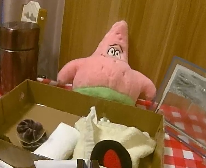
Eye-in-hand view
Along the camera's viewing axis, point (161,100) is nineteen inches out.
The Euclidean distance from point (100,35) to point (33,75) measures eight inches.
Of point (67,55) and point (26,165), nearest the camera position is point (26,165).
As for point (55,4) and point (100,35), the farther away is point (55,4).
